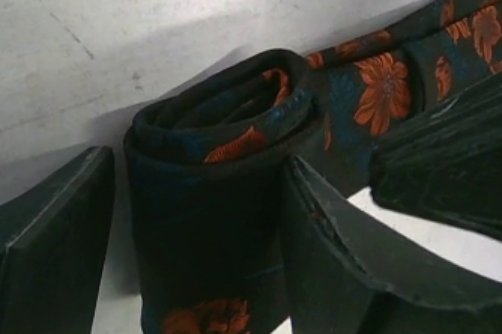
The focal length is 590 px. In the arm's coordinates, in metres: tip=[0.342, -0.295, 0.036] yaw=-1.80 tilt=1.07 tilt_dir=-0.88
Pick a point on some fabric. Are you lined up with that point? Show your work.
Fabric: at (208, 149)
Spot straight below the gripper: (193, 165)
Error right in the image: about -0.009 m (measured parallel to the ground, though from here the point appears right of the landing spot)
Error up in the image: about 0.007 m
Image right, in the arm's axes = (cos(yaw), sin(yaw)) = (cos(-1.80), sin(-1.80)) = (-0.227, -0.974)
Image up, in the arm's axes = (-sin(yaw), cos(yaw)) = (0.974, -0.227)
Move = error right * image right + error up * image up = -0.009 * (-0.227, -0.974) + 0.007 * (0.974, -0.227) = (0.009, 0.007) m
Goal = tip + move = (0.342, -0.295) + (0.009, 0.007) = (0.351, -0.288) m
Length of the move = sqrt(0.009^2 + 0.007^2) = 0.011 m
Lined up (within 0.02 m)? 0.011 < 0.02, so yes
